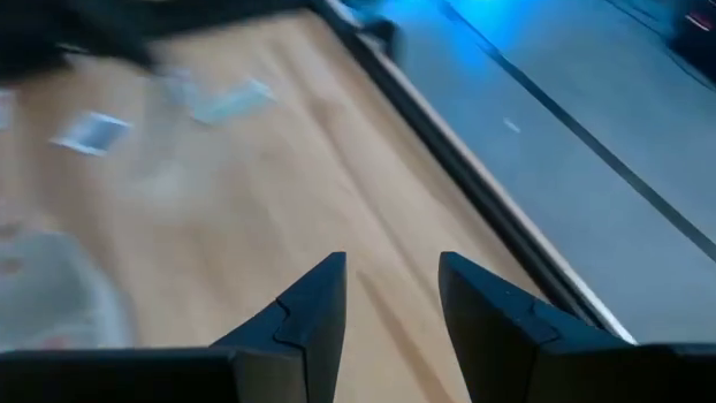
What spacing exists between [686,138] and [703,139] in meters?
0.089

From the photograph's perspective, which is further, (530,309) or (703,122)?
(703,122)

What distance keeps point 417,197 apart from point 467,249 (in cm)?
7.2

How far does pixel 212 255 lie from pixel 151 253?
0.052 metres

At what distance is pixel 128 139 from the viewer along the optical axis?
1.282ft

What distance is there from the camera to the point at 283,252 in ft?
1.102

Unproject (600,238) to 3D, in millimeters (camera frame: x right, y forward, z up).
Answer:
(945, 1426, -146)

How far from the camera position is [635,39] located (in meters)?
2.220

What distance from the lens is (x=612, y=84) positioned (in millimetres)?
1962

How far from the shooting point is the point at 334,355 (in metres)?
0.084

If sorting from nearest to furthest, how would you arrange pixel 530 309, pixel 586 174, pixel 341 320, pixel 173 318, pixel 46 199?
pixel 530 309 < pixel 341 320 < pixel 173 318 < pixel 46 199 < pixel 586 174

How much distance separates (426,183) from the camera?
392 millimetres

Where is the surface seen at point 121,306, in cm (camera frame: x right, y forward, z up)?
(-18.9, 29.6, -8.4)

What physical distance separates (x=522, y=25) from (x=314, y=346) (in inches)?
102.25

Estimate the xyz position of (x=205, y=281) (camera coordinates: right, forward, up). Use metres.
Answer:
(-0.129, 0.316, -0.068)

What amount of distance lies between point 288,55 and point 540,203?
4.346ft

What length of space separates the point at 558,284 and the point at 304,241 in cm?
23.0

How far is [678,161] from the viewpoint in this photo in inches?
66.62

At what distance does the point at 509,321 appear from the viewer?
65 mm

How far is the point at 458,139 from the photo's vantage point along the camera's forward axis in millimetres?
411

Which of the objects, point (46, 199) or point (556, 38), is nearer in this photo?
point (46, 199)

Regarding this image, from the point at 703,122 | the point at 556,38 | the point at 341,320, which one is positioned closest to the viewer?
the point at 341,320

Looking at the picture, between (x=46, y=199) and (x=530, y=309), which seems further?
(x=46, y=199)
